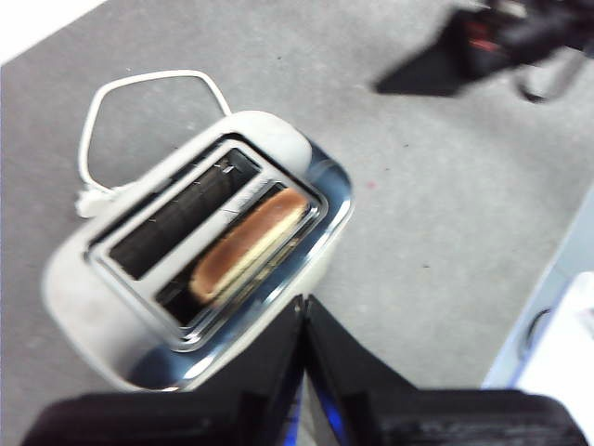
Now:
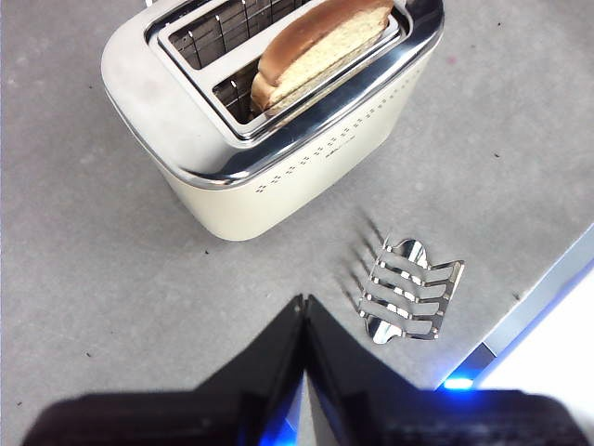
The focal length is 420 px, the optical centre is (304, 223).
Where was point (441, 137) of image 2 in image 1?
[374, 257]
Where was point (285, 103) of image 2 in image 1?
[225, 296]
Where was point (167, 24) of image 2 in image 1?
[105, 239]
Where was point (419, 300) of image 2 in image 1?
hidden
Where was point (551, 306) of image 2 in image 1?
hidden
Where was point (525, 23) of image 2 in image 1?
[427, 141]
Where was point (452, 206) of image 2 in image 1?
[396, 323]
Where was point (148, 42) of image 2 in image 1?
[87, 261]
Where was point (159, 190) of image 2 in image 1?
hidden
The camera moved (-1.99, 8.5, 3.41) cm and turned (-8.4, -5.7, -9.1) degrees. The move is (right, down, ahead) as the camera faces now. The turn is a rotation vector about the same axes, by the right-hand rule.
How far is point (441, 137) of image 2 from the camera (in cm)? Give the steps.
Match in image 1: (374, 257)
Lens distortion: small
With the camera's turn undone = (374, 257) rotated by (8.4, 5.7, 9.1) degrees = (416, 210)
Parallax in y = 210 - 137 = 73 px
Pixels from centre = 210 - 223 = -13 px
Depth = (focal length * move down - pixels from centre * move ahead) / parallax = (420 * 8.5 - (-13) * 3.41) / 73 = (3570 - (-44.33)) / 73 = 3614.33 / 73 = 49.5 cm
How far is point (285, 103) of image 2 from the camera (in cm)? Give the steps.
Match in image 1: (225, 296)
Lens distortion: small
With the camera's turn undone = (225, 296) rotated by (8.4, 5.7, 9.1) degrees = (263, 224)
Parallax in y = 224 - 103 = 121 px
Pixels from centre = 224 - 223 = 1 px
Depth = (focal length * move down - pixels from centre * move ahead) / parallax = (420 * 8.5 - 1 * 3.41) / 121 = (3570 - 3.41) / 121 = 3566.59 / 121 = 29.5 cm
